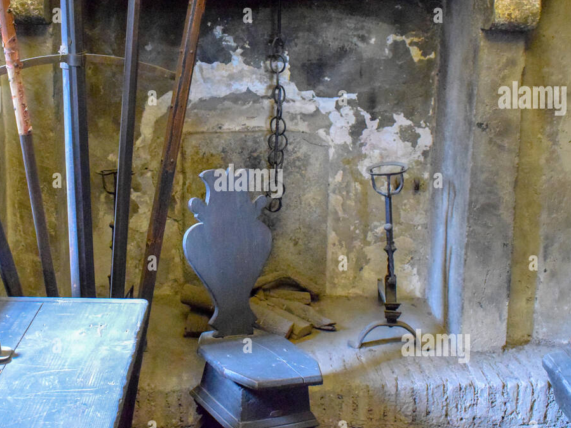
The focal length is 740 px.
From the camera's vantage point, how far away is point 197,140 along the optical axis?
3958 mm

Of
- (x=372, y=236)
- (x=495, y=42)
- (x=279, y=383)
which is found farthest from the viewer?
(x=372, y=236)

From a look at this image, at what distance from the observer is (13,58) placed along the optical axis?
7.93ft

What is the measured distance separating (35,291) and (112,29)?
1364mm

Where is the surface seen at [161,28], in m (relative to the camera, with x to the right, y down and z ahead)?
(-0.64, -0.95, 3.78)

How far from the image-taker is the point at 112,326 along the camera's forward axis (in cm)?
221

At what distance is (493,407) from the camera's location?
135 inches

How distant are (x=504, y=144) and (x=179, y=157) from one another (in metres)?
1.64

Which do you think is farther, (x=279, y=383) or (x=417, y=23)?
(x=417, y=23)

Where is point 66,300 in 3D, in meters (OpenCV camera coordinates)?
(-0.72, 0.28, 2.40)

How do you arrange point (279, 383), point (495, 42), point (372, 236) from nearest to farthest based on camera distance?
point (279, 383) → point (495, 42) → point (372, 236)

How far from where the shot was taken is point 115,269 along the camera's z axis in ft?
9.31

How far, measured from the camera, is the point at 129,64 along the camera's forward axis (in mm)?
2712

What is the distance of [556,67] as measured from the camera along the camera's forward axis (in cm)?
357

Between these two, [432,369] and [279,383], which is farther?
[432,369]

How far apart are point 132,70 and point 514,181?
1889 mm

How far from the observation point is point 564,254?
3751 mm

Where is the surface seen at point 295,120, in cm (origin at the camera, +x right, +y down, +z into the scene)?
(5, -50, 400)

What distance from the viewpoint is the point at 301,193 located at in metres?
4.08

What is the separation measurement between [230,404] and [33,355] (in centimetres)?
108

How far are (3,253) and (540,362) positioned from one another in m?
2.50

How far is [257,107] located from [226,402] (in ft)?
5.51
